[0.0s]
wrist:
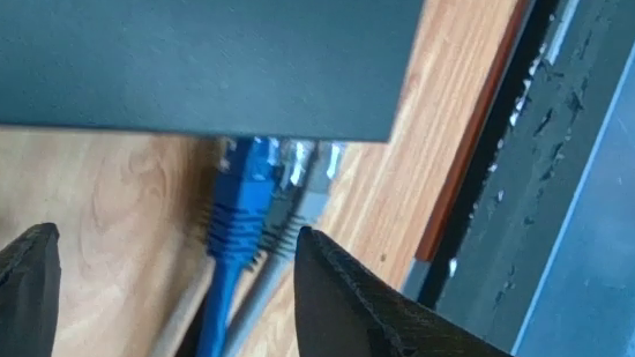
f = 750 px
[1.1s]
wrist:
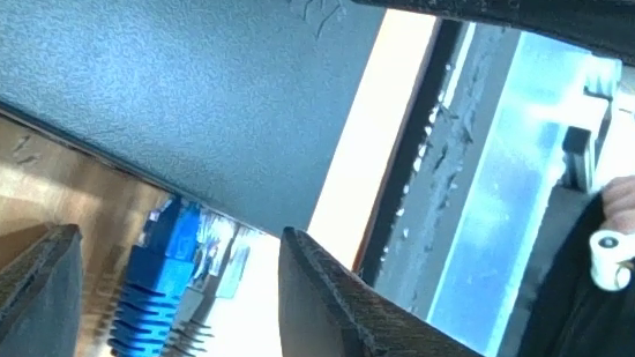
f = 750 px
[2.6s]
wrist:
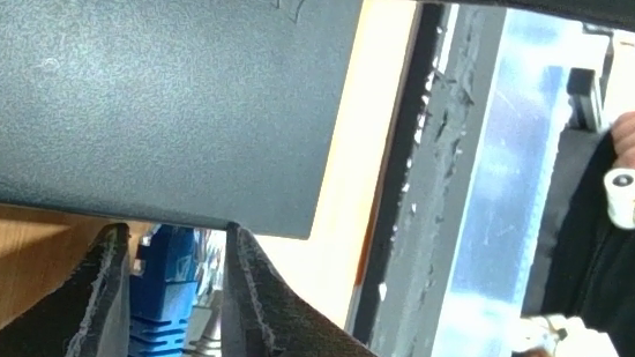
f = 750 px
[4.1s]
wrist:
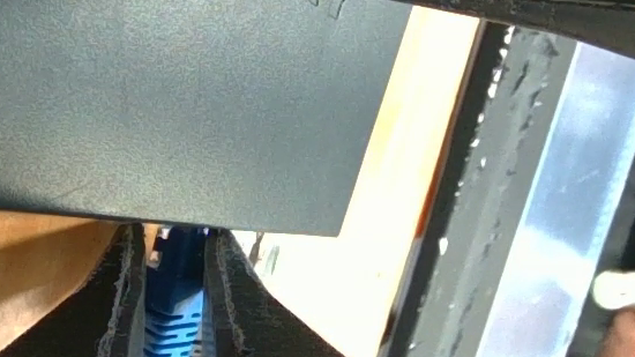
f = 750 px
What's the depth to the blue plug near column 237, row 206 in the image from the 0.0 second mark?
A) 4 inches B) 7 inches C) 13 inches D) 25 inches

B

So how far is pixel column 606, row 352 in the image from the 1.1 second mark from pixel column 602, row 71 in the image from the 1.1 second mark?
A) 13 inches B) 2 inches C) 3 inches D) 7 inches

A

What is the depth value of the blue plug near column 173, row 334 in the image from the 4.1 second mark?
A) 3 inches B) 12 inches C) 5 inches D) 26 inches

C

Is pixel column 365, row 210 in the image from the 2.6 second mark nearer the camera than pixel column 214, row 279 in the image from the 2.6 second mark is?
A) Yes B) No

B

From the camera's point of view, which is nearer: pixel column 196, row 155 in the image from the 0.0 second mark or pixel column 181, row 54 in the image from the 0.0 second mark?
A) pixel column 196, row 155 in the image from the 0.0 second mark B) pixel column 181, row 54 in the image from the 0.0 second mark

B

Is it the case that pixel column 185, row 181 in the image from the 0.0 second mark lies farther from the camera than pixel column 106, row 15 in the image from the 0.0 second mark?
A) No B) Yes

B

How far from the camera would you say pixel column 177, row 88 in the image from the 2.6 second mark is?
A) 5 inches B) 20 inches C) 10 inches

A

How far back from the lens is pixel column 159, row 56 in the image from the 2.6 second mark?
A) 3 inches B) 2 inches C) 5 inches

C

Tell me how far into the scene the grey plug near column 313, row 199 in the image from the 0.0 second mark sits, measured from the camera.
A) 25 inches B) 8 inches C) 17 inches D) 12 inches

B

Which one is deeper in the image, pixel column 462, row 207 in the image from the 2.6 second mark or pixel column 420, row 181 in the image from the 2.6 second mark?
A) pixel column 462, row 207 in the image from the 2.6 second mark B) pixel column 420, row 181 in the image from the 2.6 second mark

A

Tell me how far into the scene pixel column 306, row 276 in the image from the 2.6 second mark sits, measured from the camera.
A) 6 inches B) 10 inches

B

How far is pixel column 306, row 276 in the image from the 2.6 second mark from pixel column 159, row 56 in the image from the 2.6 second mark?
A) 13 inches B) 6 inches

B

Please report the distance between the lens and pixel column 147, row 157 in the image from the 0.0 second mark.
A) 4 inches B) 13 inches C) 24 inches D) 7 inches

D

